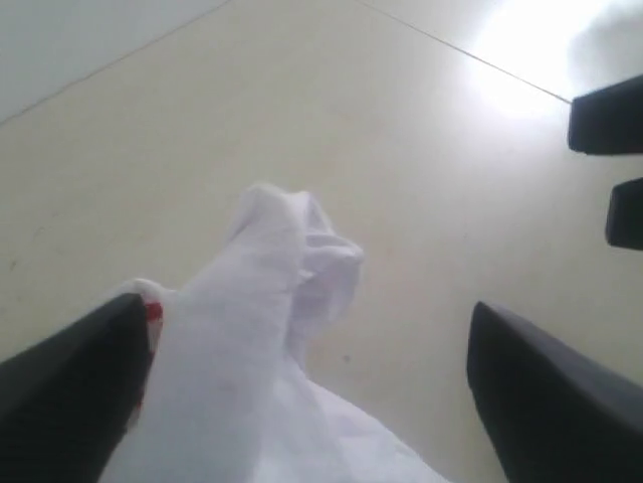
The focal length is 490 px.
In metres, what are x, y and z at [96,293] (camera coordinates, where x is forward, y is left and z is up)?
(0.347, 0.155, -0.052)

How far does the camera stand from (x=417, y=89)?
1.925 feet

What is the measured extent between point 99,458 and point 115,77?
464mm

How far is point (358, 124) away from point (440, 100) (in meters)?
0.122

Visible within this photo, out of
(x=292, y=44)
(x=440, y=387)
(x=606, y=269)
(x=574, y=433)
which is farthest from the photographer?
(x=292, y=44)

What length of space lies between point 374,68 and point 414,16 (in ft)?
0.515

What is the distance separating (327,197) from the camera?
44.3cm

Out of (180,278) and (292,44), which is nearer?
(180,278)

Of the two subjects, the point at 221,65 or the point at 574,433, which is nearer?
the point at 574,433

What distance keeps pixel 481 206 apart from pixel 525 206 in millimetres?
49

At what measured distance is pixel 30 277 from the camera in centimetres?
34.5

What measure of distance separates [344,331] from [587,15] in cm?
73.9

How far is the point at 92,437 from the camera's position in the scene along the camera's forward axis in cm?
9.2

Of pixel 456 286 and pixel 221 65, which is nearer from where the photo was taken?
pixel 456 286

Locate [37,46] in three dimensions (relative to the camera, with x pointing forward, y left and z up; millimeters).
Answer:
(421, 237, 145)

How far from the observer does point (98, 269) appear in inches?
14.11

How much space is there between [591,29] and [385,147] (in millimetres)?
500

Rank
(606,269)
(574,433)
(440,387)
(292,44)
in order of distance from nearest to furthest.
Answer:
(574,433)
(440,387)
(606,269)
(292,44)

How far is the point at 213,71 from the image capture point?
20.80 inches

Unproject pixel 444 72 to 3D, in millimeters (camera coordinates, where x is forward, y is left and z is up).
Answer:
(621, -156, 182)

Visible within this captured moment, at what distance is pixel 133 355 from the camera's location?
0.108m

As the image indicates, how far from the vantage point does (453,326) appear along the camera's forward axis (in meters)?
0.386

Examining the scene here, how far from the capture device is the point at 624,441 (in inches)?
2.54
